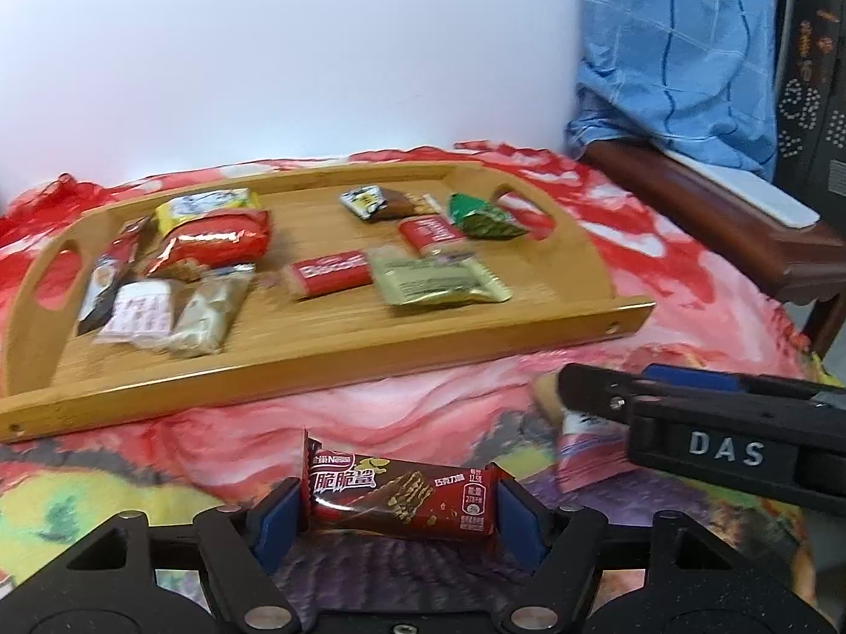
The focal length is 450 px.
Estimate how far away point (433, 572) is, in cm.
15.0
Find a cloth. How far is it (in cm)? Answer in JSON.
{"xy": [679, 71], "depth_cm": 51.4}
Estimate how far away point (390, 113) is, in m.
0.575
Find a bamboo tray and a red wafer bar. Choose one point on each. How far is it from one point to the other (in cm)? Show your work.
Bamboo tray: pixel (574, 279), depth ≈ 26.1 cm
Red wafer bar: pixel (347, 491), depth ≈ 13.3 cm
Difference in the image plane ≈ 15.3 cm
Depth difference = 26.1 - 13.3 = 12.8 cm
Distance = sqrt(difference in the image plane^2 + depth difference^2) = sqrt(15.3^2 + 12.8^2) = 19.9 cm
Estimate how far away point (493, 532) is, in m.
0.130
